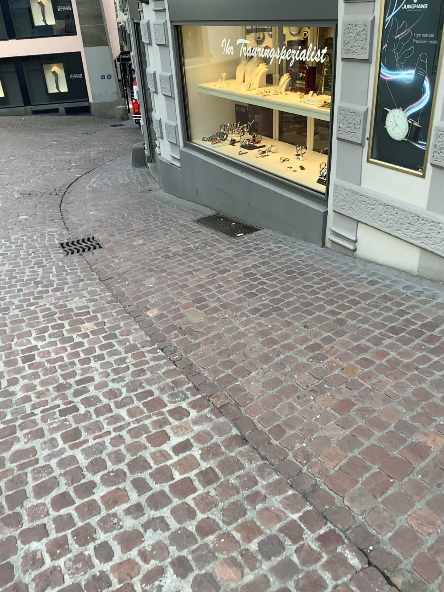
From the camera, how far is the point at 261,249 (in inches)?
171

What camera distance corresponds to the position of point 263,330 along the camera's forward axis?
3070 millimetres

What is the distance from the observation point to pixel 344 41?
3.32 m

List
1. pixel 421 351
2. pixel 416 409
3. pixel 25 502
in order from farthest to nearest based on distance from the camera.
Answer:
pixel 421 351 > pixel 416 409 > pixel 25 502

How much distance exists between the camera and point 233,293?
361 centimetres

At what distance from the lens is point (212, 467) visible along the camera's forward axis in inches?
82.2

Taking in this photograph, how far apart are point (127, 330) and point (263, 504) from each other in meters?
1.69

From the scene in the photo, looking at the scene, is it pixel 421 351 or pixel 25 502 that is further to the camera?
pixel 421 351

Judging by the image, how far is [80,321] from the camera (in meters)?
3.46

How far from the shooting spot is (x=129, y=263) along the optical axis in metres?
4.42

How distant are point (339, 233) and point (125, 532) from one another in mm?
2859

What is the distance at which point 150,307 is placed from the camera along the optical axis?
11.7 ft

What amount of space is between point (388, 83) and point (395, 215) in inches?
33.8

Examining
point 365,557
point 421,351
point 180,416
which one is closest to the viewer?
point 365,557

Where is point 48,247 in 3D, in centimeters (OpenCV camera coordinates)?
(-173, -42, 497)

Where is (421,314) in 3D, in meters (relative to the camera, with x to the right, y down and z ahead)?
(1.18, 0.15, 2.92)

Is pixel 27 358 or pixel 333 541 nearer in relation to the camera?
pixel 333 541

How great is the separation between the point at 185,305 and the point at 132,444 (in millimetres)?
1432

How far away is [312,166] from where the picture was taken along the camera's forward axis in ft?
15.7

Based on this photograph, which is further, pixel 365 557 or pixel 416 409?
pixel 416 409

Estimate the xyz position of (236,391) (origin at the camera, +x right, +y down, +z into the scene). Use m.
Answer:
(0.08, 0.53, 2.58)

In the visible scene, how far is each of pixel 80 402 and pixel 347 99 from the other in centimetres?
268

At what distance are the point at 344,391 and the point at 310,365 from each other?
0.29 m
